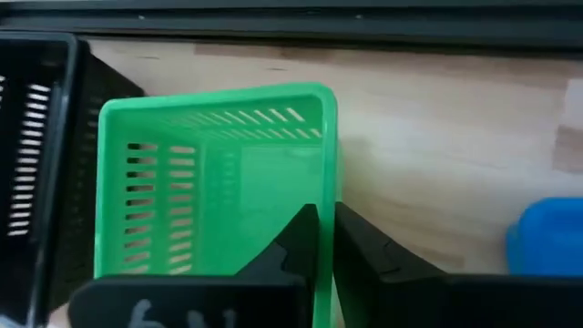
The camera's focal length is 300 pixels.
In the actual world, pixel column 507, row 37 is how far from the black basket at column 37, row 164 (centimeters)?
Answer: Roughly 30.6 centimetres.
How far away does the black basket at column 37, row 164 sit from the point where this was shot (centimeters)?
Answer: Roughly 22.1 centimetres.
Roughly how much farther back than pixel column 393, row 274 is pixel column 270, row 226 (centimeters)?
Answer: Roughly 10.8 centimetres.
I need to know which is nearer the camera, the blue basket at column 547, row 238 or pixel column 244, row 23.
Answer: The blue basket at column 547, row 238.
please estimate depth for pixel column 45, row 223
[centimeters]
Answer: Roughly 14.8 centimetres.
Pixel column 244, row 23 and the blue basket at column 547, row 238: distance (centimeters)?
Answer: Roughly 17.6 centimetres.
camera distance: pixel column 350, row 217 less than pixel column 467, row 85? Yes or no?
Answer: Yes.
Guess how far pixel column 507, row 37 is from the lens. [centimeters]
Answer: Roughly 12.3 centimetres.
